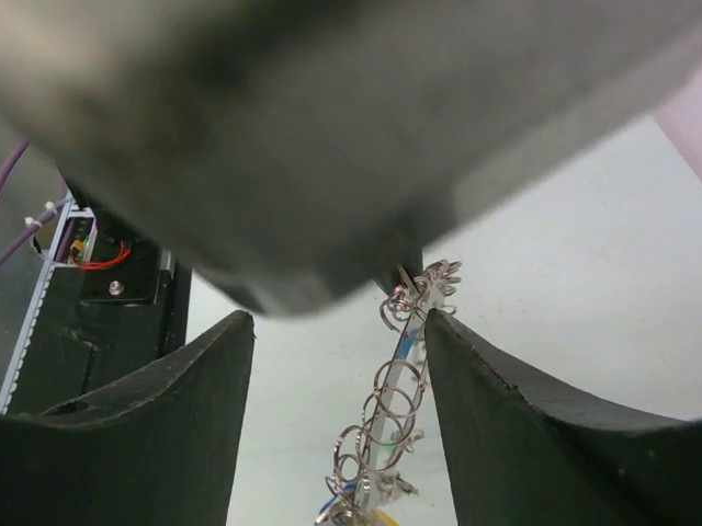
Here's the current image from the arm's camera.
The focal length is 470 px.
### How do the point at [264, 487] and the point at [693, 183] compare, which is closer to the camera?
point at [264, 487]

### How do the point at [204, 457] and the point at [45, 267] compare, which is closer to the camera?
point at [204, 457]

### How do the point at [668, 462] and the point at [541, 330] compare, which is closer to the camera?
point at [668, 462]

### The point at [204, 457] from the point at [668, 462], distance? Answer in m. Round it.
0.08

